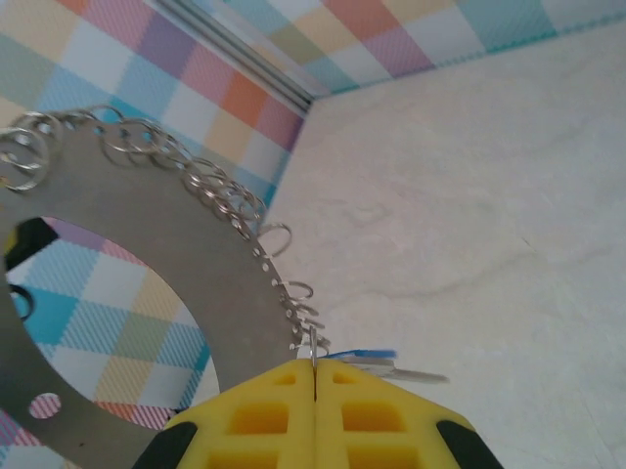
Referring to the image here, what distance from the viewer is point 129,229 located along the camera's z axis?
168mm

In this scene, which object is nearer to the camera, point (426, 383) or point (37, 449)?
point (426, 383)

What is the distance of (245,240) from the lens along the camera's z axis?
18.1 centimetres

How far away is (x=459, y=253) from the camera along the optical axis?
17.30 inches

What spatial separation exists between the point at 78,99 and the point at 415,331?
63.7cm

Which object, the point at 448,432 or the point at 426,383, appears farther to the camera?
the point at 426,383

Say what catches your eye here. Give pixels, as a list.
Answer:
- blue tag [367,355]

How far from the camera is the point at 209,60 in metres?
0.75

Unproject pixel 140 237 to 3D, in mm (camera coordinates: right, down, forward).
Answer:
(-75, 1, 170)

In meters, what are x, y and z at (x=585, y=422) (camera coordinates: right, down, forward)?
(0.220, 0.148, 0.302)

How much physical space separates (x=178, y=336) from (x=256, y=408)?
30.58 inches

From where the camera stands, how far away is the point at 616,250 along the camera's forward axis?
32.9 centimetres

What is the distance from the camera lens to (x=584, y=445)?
0.30 meters

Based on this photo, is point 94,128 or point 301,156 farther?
point 301,156

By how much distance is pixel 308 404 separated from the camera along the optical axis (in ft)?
0.23

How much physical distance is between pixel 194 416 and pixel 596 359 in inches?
14.22

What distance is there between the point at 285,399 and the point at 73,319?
2.384ft

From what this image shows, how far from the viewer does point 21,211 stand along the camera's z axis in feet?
0.50
